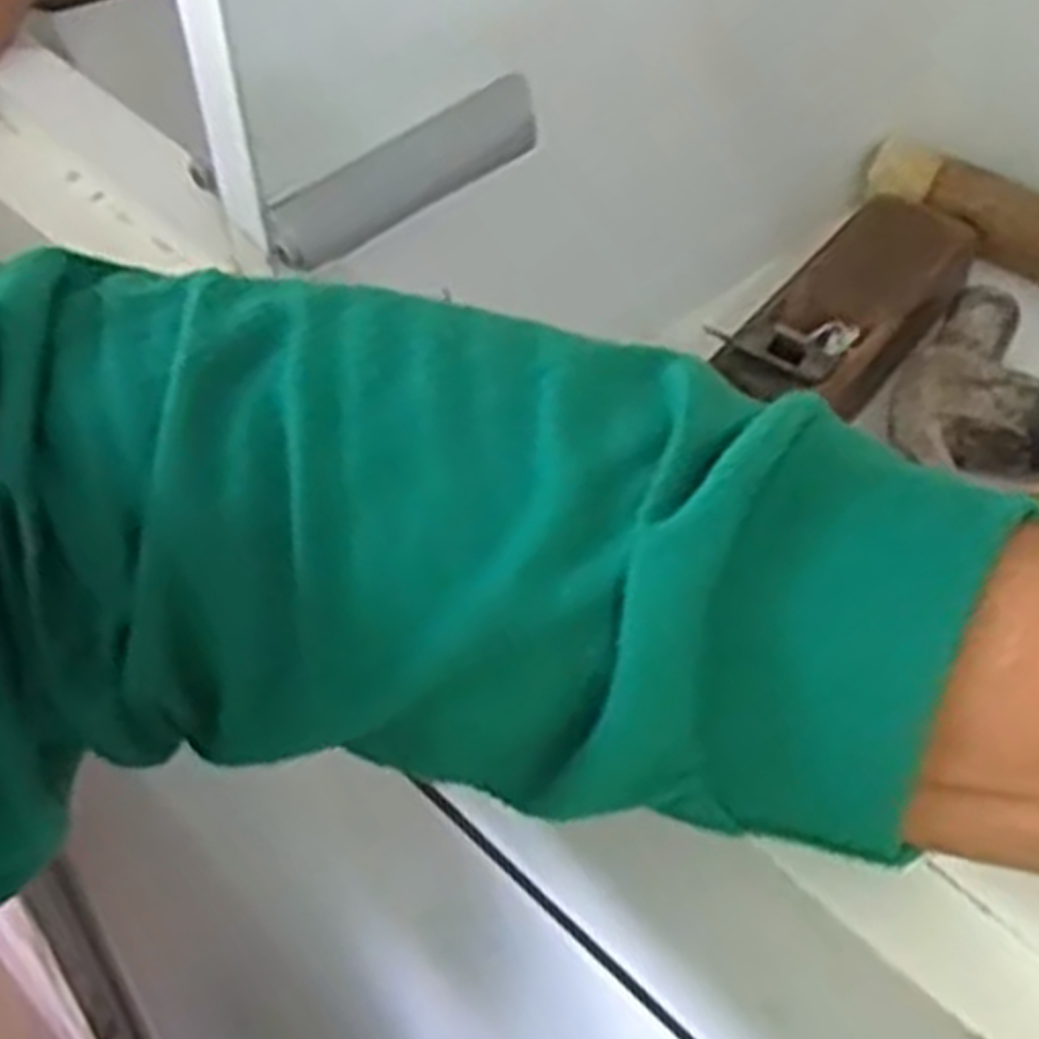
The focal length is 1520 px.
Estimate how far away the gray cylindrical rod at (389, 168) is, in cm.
36.3
